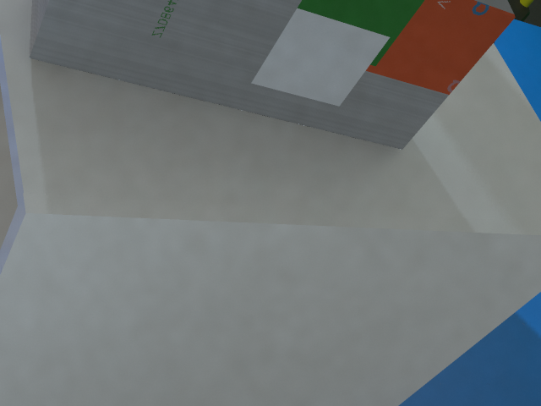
### What is the Euclidean distance between pixel (222, 396) and pixel (76, 156)? Give it in metres. No need to be exact. Use a full sentence.
A straight line from pixel (222, 396) to pixel (76, 156) would be 0.21 m long.

### How far does the camera sit from pixel (311, 205)? Give it in metres. No need to be exact. Use a full sentence.
The depth of pixel (311, 205) is 0.36 m.

### Estimate depth: pixel (0, 109). Give it in metres. No need to be exact. Use a full sentence.
Pixel (0, 109) is at a depth of 0.49 m.

### For this image, is the camera closer to pixel (54, 378) or not, when compared with pixel (76, 156)?
Nope.

